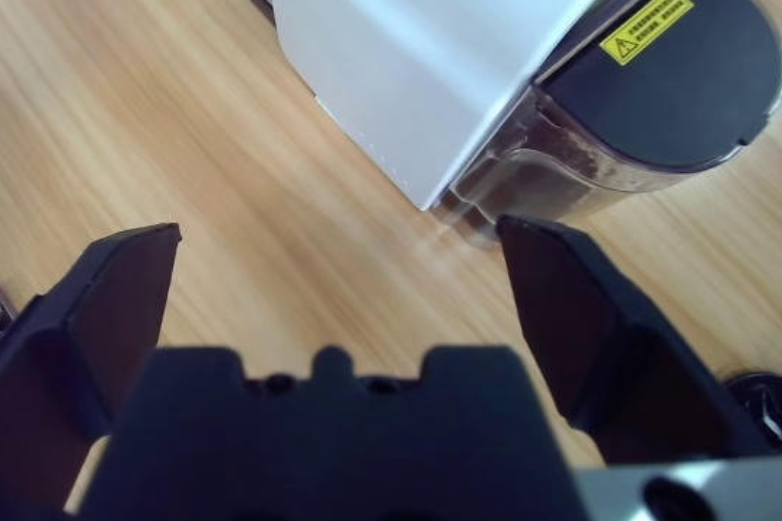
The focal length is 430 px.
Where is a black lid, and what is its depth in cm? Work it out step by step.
Location: (683, 95)
Opposite edges: (624, 16), (735, 146)
Size in pixels = √((735 - 624)² + (146 - 16)²) = 171 px
Physical size ≈ 6.5 cm
Distance = focal length × physical size / size in pixels = 430 × 6.5 / 171 = 16.3 cm
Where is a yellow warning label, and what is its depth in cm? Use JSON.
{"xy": [670, 6], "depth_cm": 17.0}
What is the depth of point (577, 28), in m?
0.166
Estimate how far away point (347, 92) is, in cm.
29.1
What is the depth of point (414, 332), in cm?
31.0
